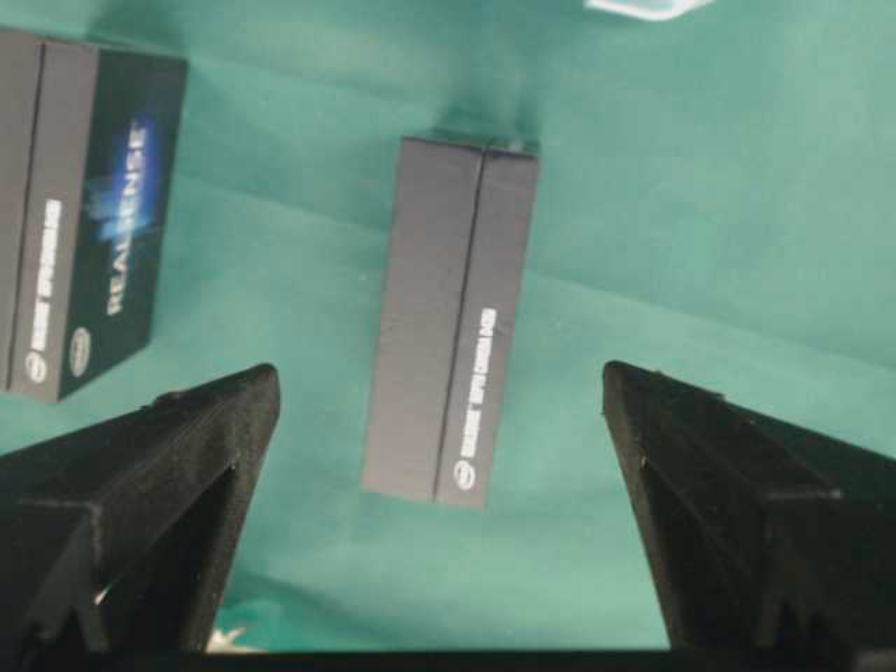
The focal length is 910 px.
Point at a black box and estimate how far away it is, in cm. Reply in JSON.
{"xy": [88, 111], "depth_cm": 34.2}
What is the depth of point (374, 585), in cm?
47.8
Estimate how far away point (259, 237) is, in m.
0.435
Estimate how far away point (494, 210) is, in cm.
33.5
